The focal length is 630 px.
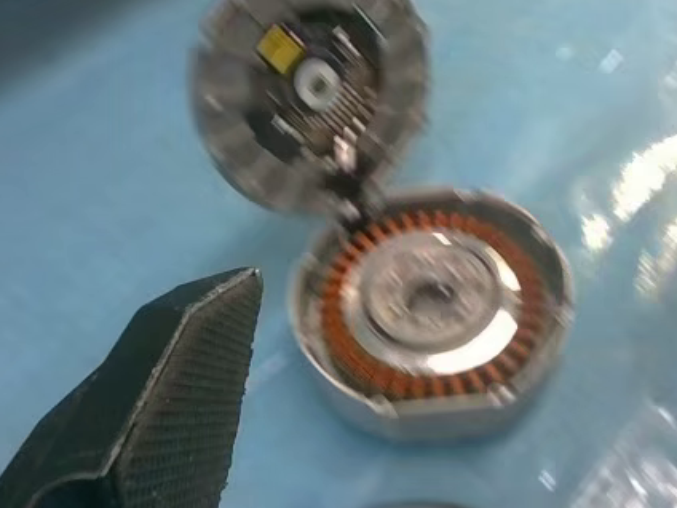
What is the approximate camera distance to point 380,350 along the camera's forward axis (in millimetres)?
180

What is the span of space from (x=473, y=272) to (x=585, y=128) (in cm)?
11.4

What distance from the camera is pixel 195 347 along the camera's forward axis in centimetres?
8.1

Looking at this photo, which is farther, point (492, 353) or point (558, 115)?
point (558, 115)

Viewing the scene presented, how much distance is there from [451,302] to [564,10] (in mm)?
219

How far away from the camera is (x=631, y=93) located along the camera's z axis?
0.275 m

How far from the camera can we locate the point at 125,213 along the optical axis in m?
0.273

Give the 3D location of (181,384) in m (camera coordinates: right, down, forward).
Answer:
(-0.018, 0.015, 0.077)

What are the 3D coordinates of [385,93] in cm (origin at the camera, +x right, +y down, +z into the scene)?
(1.5, -5.0, 19.5)

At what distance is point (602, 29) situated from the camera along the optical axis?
30.9 centimetres

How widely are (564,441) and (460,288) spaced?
53 mm

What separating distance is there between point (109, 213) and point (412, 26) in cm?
15.6

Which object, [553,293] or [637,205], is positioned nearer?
[553,293]

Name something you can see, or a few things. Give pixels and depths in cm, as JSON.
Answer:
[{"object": "upright lid", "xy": [305, 85], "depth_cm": 18.9}, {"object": "motor housing", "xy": [425, 309], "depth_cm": 18.6}]

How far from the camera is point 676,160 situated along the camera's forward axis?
245 millimetres

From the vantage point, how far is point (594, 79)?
0.929ft

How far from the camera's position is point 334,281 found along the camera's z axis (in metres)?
0.195
